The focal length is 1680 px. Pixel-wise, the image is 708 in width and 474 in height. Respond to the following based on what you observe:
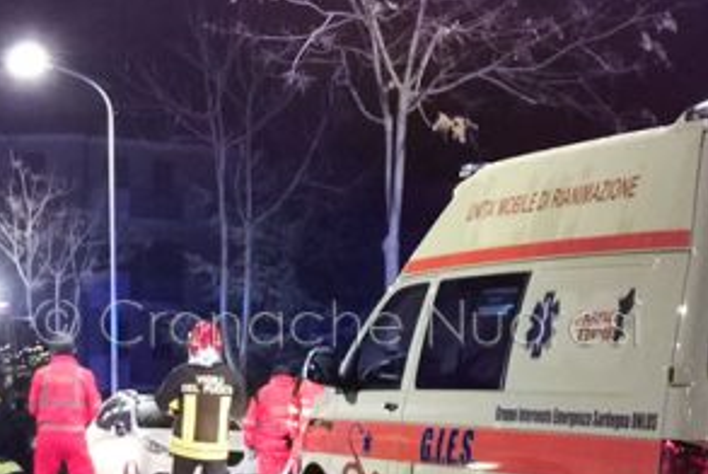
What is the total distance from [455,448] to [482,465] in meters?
0.32

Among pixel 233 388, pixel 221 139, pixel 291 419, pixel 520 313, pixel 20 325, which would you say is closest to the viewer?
pixel 520 313

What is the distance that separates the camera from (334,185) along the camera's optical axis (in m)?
43.8

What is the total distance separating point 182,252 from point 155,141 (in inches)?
190

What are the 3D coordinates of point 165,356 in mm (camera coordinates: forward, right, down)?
(55461, -6228, 3949)

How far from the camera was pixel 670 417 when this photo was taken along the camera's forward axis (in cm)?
700

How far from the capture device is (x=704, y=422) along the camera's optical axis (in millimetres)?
6970

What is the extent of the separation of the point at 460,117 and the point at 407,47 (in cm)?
130

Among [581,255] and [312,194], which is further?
[312,194]

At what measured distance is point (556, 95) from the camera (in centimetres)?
2465

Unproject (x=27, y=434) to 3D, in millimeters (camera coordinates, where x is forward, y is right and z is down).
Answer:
(16791, -3274, 1974)

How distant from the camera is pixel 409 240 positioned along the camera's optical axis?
4254cm

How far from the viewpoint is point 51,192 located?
4855 centimetres

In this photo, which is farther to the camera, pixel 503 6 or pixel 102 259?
pixel 102 259

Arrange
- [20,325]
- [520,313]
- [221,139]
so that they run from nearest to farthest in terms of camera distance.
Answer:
[520,313] < [20,325] < [221,139]

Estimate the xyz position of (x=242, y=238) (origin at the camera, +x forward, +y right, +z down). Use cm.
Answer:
(4203, -277, 3)

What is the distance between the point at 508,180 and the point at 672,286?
6.36 feet

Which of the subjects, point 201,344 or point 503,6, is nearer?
point 201,344

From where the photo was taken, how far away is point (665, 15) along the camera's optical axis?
23.0m

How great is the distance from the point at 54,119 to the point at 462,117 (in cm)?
3250

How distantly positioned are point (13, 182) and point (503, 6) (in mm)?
29853

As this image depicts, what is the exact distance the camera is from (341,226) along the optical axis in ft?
142

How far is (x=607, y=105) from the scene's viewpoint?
24441 millimetres
